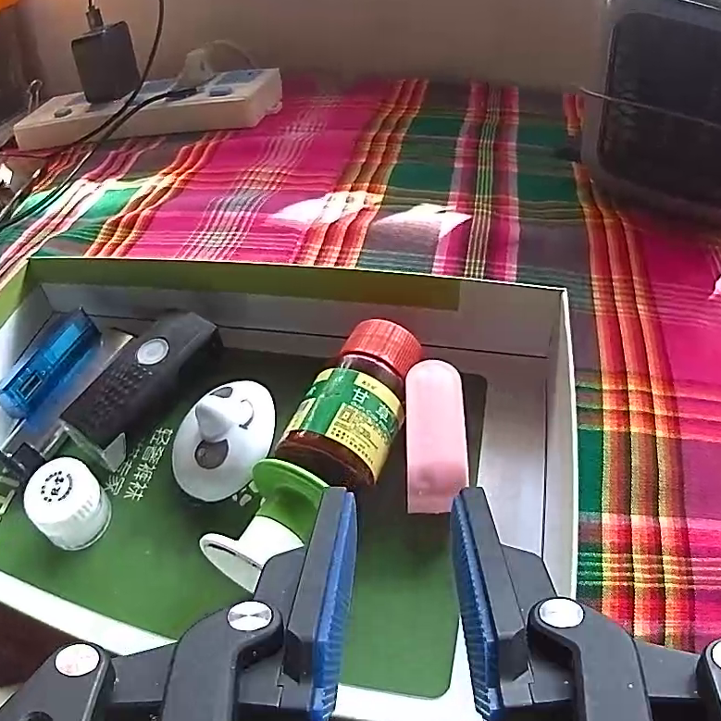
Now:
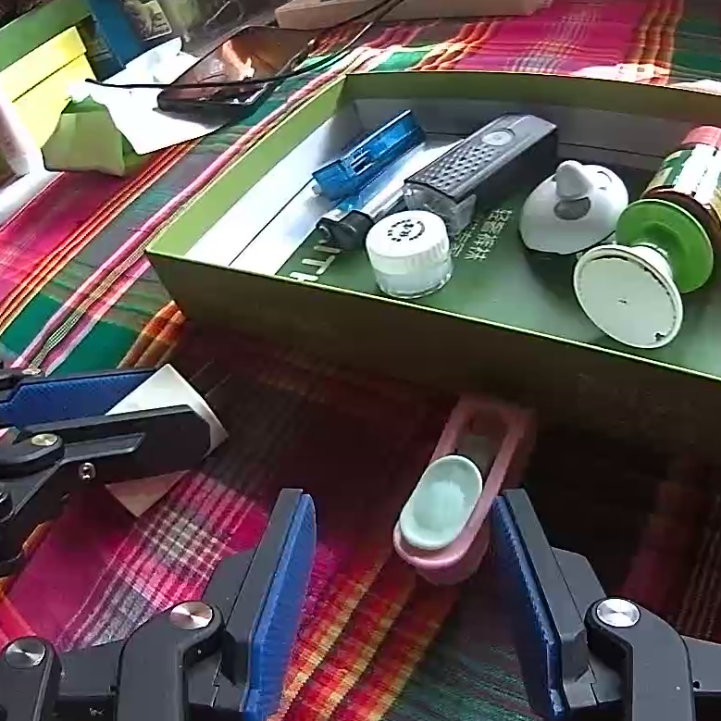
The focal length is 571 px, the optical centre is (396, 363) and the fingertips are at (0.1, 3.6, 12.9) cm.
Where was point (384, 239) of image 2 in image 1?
[37, 498]
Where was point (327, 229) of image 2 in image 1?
[5, 461]
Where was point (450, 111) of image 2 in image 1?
[125, 300]
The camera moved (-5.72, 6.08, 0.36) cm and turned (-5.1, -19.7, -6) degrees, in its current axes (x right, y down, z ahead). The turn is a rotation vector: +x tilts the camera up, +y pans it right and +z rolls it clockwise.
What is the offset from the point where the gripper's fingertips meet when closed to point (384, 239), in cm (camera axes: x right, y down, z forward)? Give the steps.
Same point in image 1: (37, 498)
Lens distortion: too large to triangulate
Estimated depth ≈ 18.8 cm
Right of the camera = (x - centre x) * depth / focal length = (384 - 396) * 18.8 / 571 = -0.4 cm
Down from the camera = (y - centre y) * depth / focal length = (239 - 363) * 18.8 / 571 = -4.1 cm
Offset = (right, down, depth) - fingertips = (-0.4, -4.1, 18.8) - (0.1, 3.6, 12.9) = (-0.5, -7.7, 5.9) cm
Between the fingers? no
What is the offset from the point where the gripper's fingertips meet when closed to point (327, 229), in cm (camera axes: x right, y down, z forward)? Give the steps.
Same point in image 1: (5, 461)
Lens distortion: too large to triangulate
Estimated depth ≈ 22.0 cm
Right of the camera = (x - centre x) * depth / focal length = (327 - 396) * 22.0 / 571 = -2.7 cm
Down from the camera = (y - centre y) * depth / focal length = (229 - 363) * 22.0 / 571 = -5.2 cm
Offset = (right, down, depth) - fingertips = (-2.7, -5.2, 22.0) - (0.1, 3.6, 12.9) = (-2.8, -8.8, 9.1) cm
Between the fingers? no
